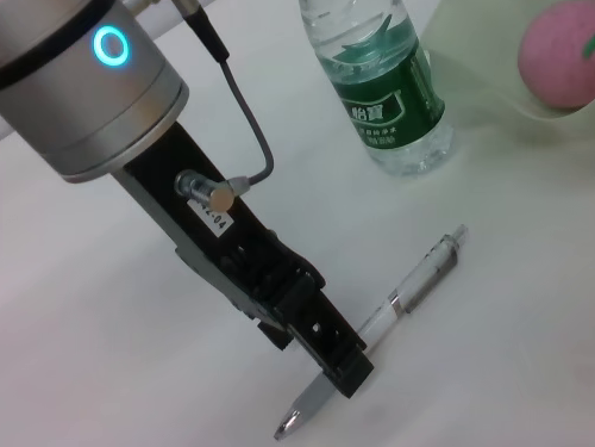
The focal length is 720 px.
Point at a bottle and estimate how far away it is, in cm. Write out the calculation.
Location: (358, 29)
Edge pixels: (318, 55), (406, 14)
Span in the image = √((406 − 318)² + (55 − 14)²) = 97 px
Physical span ≈ 5.6 cm
Distance = focal length × physical span ÷ span in the image = 720 × 5.6 ÷ 97 = 41.6 cm
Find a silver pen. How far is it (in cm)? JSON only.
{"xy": [440, 259], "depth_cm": 39.4}
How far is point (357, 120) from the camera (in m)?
0.443
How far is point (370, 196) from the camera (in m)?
0.468
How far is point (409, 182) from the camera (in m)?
0.463
